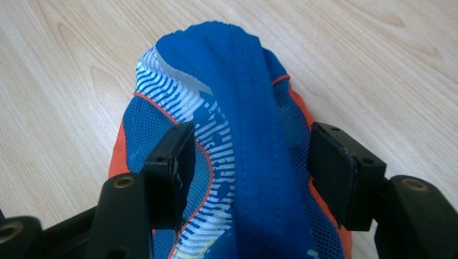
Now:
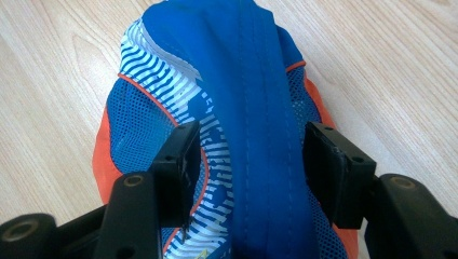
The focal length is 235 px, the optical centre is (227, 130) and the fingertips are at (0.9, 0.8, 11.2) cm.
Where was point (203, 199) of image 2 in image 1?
[209, 195]
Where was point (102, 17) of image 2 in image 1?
[116, 51]
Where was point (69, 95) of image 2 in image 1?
[86, 117]
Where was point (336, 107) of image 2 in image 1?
[321, 114]
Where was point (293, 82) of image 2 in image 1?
[279, 91]
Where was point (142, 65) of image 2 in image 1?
[153, 84]
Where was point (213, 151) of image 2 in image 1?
[216, 154]
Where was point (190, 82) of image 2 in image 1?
[195, 95]
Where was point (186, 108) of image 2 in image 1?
[192, 117]
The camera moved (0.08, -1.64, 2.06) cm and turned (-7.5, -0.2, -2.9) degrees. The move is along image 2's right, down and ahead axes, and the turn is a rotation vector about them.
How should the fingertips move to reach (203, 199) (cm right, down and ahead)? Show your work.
In image 1: (209, 195)
Lens distortion: small
With the camera's turn undone = (209, 195) rotated by (7.5, 0.2, 2.9) degrees = (208, 162)
Parallax in y = 162 - 199 = -37 px
Pixels from centre = 162 - 130 = 32 px
Depth = (focal length * move down - pixels from centre * move ahead) / parallax = (235 * (-1.64) - 32 * 2.06) / (-37) = (-385.4 - 65.92) / (-37) = -451.32 / (-37) = 12.2 cm
Right of the camera = (x - centre x) * depth / focal length = (203 - 227) * 12.2 / 235 = -1.2 cm
Down from the camera = (y - centre y) * depth / focal length = (199 - 130) * 12.2 / 235 = 3.6 cm
Offset = (right, down, depth) - fingertips = (-1.2, 3.6, 12.2) - (0.9, 0.8, 11.2) = (-2.1, 2.8, 1.0) cm
If I closed now, would that point be between the fingertips? no
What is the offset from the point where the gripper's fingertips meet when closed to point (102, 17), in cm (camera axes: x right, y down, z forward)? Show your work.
In image 1: (116, 51)
Lens distortion: small
With the camera's turn undone = (116, 51) rotated by (7.5, 0.2, 2.9) degrees = (116, 9)
Parallax in x = 116 - 102 = 14 px
Pixels from centre = 116 - 227 = -111 px
Depth = (focal length * move right - pixels from centre * move ahead) / parallax = (235 * 0.08 - (-111) * 2.06) / 14 = (18.8 - (-228.66)) / 14 = 247.46 / 14 = 17.7 cm
Right of the camera ≈ -9.6 cm
Down from the camera ≈ -8.6 cm
Offset = (right, down, depth) - fingertips = (-9.6, -8.6, 17.7) - (0.9, 0.8, 11.2) = (-10.5, -9.4, 6.5) cm
If I closed now, would that point be between the fingertips? no
